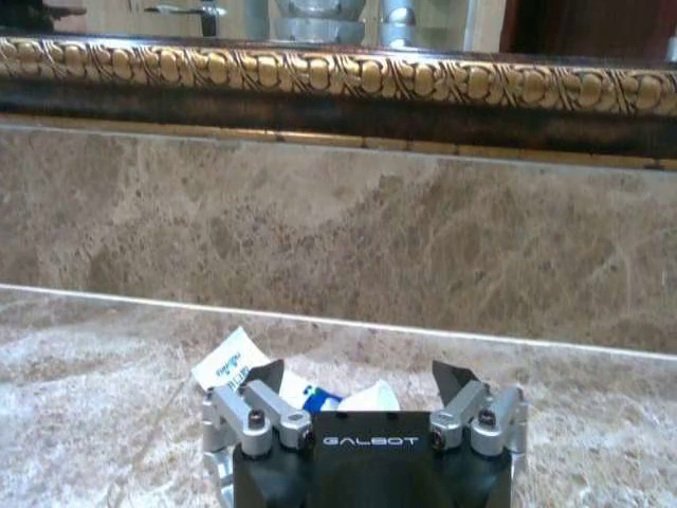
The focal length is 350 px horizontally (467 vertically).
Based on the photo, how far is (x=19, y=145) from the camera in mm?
312

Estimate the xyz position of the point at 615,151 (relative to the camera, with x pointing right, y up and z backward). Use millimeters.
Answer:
(212, 63, -265)

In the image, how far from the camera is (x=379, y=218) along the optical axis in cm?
29.4

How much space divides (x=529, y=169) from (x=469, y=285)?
0.08 m

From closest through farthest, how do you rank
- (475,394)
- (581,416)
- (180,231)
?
(475,394), (581,416), (180,231)

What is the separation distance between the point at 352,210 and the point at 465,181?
0.309 ft

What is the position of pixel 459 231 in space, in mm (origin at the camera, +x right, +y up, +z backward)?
(99, 18, -290)

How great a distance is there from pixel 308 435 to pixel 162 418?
0.528ft

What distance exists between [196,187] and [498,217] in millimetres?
260

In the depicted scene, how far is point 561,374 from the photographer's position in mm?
278

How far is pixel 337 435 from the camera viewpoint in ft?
0.42

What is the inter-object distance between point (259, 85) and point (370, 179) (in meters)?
0.10

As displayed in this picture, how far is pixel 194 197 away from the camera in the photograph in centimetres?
30.7

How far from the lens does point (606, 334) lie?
0.30 metres

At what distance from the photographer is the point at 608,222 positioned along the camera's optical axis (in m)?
0.28

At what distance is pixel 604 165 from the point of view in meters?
0.27

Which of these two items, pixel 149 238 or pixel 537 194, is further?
pixel 149 238

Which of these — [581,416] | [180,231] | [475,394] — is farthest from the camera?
[180,231]

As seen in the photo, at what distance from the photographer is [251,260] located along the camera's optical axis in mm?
316

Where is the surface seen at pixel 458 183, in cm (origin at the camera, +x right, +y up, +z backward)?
(9.5, 4.7, -28.1)

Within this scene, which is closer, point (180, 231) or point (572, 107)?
point (572, 107)

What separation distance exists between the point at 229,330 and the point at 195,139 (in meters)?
0.13
